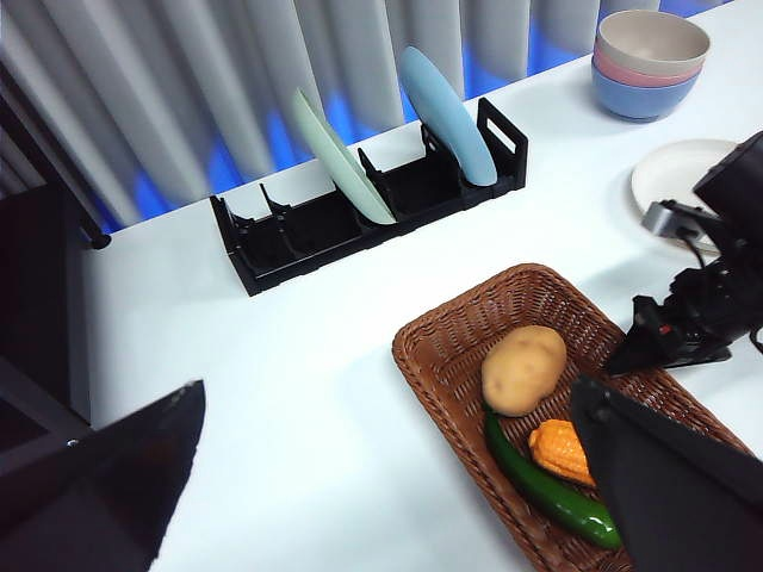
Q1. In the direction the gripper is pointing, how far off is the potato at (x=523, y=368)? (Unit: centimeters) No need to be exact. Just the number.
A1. 34

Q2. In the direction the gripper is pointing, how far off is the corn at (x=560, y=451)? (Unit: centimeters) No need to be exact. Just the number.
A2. 27

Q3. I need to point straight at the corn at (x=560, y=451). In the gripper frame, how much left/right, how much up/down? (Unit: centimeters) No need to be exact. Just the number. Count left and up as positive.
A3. [-15, -22]

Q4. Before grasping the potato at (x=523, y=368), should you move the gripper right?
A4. Yes

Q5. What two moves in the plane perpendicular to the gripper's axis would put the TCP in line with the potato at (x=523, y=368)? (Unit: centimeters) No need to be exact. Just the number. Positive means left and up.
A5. [-13, -18]

